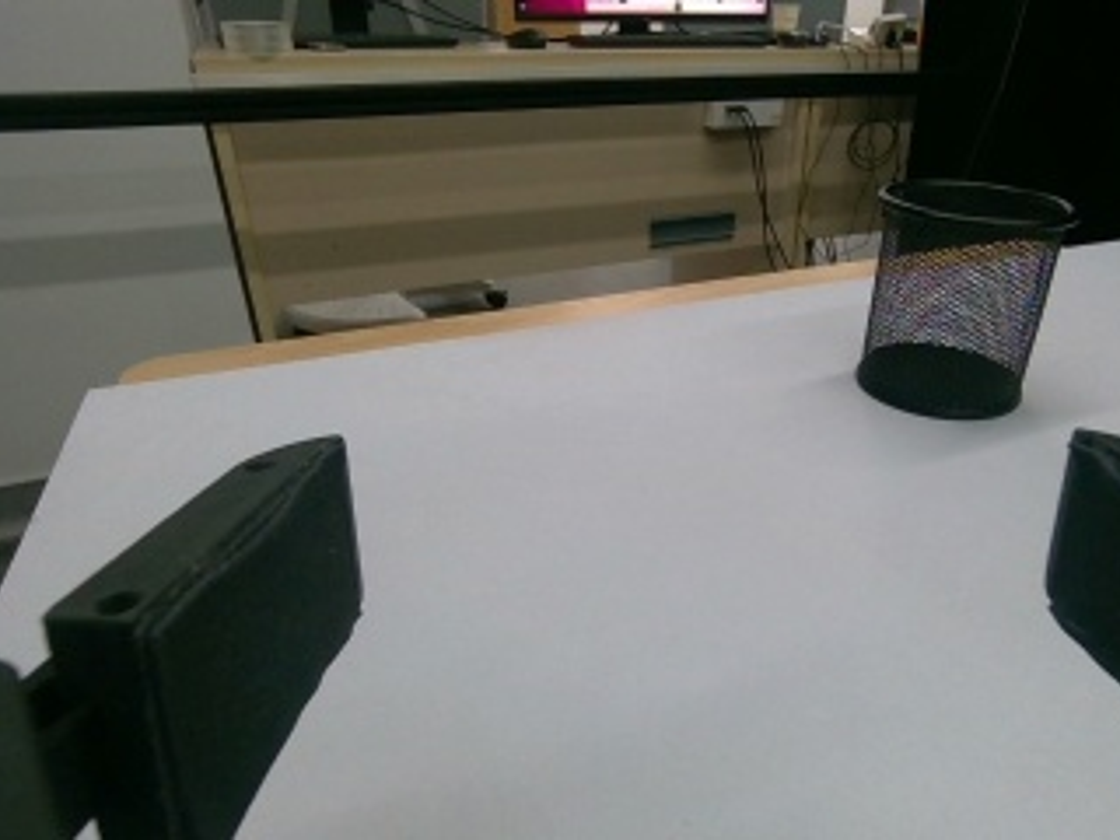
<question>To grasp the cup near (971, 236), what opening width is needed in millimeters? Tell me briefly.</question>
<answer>To grasp the cup near (971, 236), the gripper must open about 75 mm.</answer>
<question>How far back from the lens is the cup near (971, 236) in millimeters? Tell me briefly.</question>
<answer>In this image, the depth of the cup near (971, 236) is roughly 328 mm.</answer>
